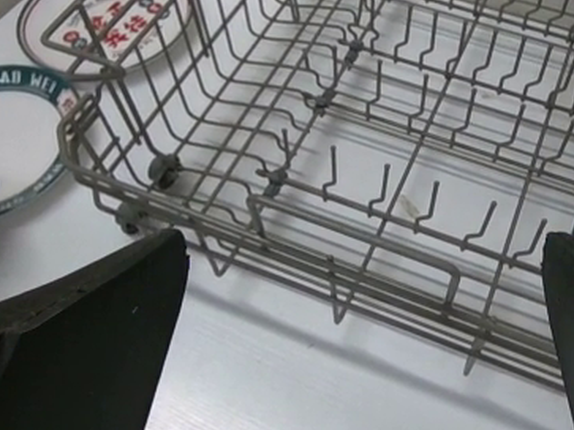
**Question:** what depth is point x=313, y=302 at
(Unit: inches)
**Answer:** 22 in

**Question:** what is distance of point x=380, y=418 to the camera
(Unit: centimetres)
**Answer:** 50 cm

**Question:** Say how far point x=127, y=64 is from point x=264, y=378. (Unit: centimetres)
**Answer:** 39 cm

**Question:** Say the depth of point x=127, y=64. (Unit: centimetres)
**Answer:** 71 cm

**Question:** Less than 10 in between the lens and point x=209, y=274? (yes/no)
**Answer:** No

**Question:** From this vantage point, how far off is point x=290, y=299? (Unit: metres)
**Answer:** 0.56 m

